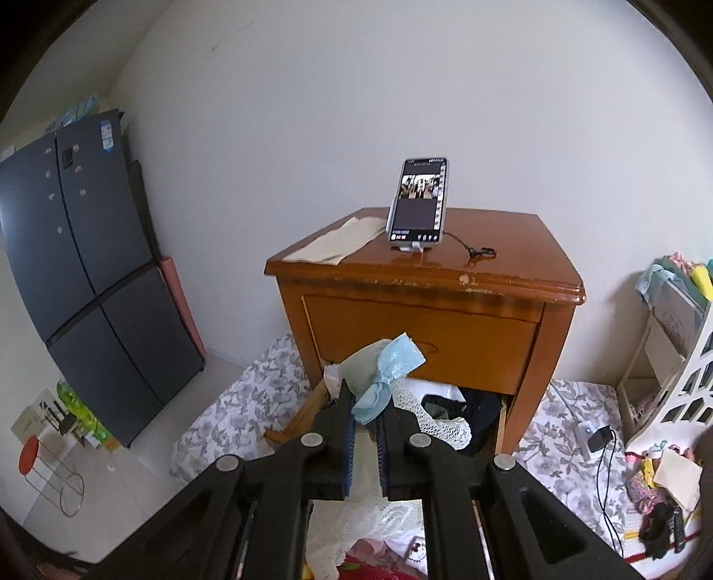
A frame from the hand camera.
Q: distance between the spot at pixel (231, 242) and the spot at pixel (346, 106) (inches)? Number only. 29
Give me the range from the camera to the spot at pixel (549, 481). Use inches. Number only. 17
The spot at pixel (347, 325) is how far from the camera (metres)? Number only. 0.47
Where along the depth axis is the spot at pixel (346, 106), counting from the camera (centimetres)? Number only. 57
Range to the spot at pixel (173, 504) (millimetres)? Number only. 43
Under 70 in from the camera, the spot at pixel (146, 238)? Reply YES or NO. YES.
